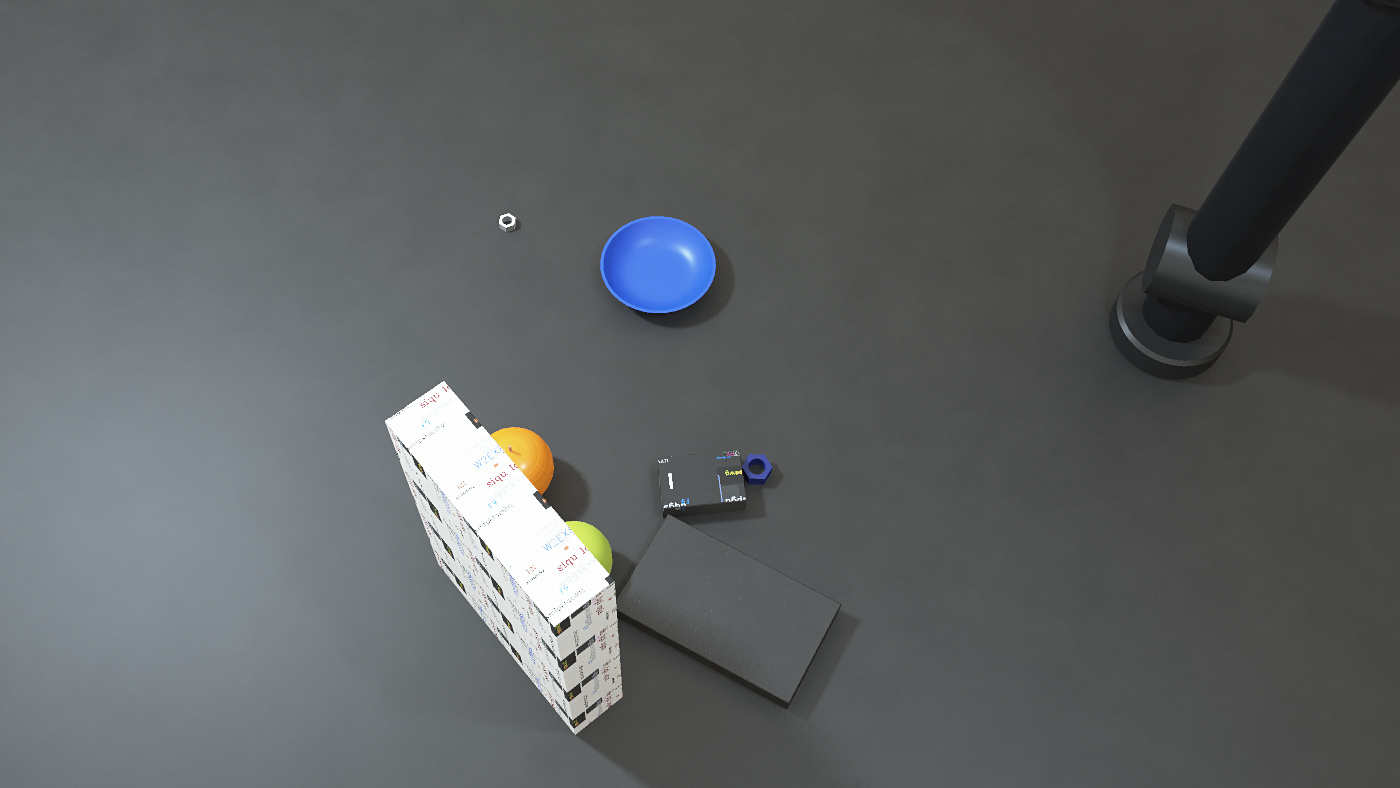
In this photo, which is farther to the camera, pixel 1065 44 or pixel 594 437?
pixel 1065 44

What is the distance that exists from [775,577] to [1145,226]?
57.9 centimetres

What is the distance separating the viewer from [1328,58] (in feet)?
3.265

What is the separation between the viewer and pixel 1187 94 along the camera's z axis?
158.1 cm

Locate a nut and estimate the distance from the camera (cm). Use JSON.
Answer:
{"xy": [756, 461], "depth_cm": 134.2}

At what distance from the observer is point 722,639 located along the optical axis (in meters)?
1.243

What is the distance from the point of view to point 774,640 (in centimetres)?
124.4

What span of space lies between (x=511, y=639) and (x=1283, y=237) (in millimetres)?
922

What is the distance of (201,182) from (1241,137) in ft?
3.728

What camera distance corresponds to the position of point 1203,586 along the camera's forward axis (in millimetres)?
1303

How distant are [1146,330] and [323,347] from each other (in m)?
0.821

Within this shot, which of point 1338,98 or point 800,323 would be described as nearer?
point 1338,98

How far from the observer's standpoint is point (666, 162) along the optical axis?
1.514 meters

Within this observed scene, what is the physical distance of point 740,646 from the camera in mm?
1240

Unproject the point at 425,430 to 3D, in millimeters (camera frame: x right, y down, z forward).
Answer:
(-202, 27, 1027)

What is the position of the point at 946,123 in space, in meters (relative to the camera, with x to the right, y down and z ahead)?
(0.274, -0.300, 1.551)

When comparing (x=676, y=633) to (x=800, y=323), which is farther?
(x=800, y=323)

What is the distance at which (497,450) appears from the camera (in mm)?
1021
